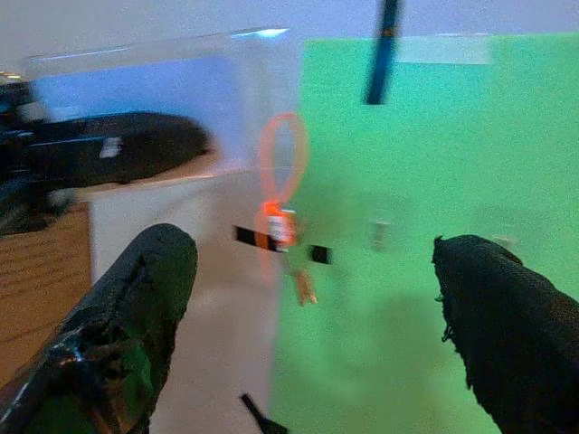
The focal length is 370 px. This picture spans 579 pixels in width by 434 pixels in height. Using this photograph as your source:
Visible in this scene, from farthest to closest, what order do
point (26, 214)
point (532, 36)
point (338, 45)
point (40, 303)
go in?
point (40, 303) → point (338, 45) → point (532, 36) → point (26, 214)

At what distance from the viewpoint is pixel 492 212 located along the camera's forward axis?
0.898ft

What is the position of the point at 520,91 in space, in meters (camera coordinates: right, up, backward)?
(0.163, 0.086, -0.257)

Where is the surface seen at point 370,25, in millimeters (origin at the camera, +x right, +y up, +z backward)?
(66, 153, -298)

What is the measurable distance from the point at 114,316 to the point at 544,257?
0.962 ft

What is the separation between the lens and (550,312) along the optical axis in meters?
0.06

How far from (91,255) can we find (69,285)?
0.151 ft

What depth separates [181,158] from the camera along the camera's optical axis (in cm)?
14.6

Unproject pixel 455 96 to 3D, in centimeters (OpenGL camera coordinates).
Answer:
(12.5, 8.8, -27.6)

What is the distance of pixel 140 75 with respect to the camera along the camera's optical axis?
0.474ft

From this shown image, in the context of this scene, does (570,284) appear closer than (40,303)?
Yes

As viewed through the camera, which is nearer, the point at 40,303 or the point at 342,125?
the point at 342,125

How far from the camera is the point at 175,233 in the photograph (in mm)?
90

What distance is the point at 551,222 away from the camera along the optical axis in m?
0.26

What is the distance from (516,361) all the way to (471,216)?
23.7 centimetres

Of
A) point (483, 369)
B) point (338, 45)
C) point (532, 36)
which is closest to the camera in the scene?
point (483, 369)

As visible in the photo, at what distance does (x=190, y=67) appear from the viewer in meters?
0.14

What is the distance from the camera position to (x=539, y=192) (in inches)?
10.22

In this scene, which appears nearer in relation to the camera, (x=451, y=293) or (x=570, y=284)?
(x=451, y=293)

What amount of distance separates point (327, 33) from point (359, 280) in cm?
21.8

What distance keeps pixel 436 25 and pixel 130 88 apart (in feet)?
0.78

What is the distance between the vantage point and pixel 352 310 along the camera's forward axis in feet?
1.09

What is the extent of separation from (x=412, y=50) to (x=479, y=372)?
0.27 m
